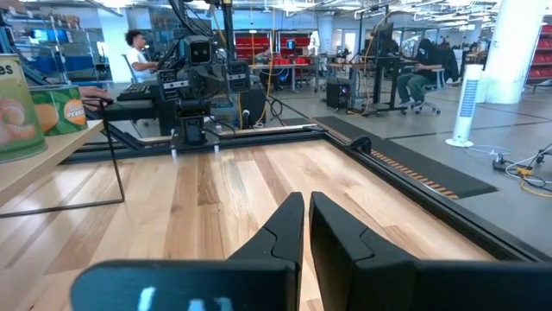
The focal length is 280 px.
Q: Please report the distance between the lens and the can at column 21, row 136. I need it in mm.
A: 280
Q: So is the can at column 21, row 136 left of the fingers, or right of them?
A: left
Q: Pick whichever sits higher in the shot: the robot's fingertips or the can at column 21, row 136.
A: the can at column 21, row 136
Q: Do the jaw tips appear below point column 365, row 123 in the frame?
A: yes
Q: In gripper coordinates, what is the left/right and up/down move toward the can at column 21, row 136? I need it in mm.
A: 270 left, 22 down
